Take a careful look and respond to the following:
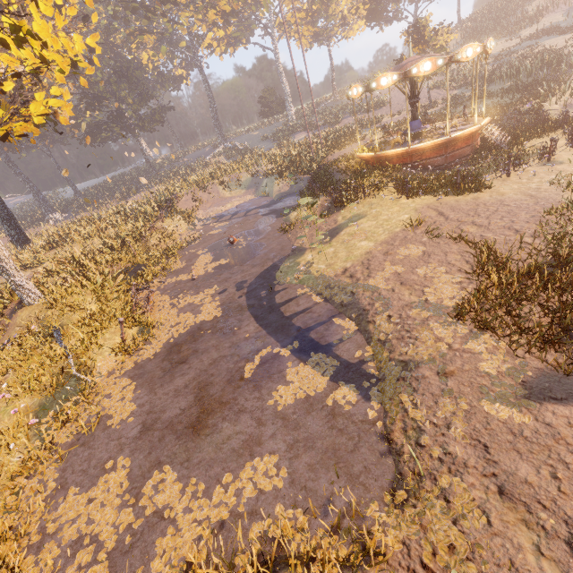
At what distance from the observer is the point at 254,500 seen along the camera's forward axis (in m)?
4.73

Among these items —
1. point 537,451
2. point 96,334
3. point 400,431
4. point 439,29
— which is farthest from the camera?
point 439,29

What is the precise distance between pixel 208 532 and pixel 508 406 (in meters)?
5.04

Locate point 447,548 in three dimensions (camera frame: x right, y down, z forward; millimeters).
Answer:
(1959, 3192, 3492)

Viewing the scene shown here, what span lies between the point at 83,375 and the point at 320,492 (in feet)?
25.3

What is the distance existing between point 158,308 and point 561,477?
12.2 meters

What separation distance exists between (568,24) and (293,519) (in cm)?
5402

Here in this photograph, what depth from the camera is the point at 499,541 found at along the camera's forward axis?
10.8ft

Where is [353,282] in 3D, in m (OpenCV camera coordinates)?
(2.03, -0.12, 8.72)

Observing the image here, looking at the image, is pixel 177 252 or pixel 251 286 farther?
pixel 177 252

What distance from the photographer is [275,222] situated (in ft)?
57.8

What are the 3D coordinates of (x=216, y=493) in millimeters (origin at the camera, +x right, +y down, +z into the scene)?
(-1222, 3603, 4980)

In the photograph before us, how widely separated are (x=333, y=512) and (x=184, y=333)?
7.07 metres

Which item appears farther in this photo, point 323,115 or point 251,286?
point 323,115

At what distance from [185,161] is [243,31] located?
24351mm

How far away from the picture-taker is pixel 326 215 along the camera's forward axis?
49.7 feet

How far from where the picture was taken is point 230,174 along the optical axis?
32.4 metres

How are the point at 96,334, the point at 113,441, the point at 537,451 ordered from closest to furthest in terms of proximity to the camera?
the point at 537,451, the point at 113,441, the point at 96,334

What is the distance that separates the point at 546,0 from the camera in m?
38.2

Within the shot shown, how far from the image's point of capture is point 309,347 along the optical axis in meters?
7.41

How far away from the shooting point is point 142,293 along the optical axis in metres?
13.9

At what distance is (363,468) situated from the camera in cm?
467
